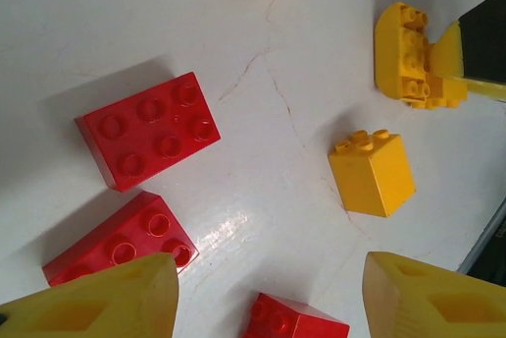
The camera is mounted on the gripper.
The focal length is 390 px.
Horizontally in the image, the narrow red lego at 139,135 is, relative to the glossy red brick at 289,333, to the left.
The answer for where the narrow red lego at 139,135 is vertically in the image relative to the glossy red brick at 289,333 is up.
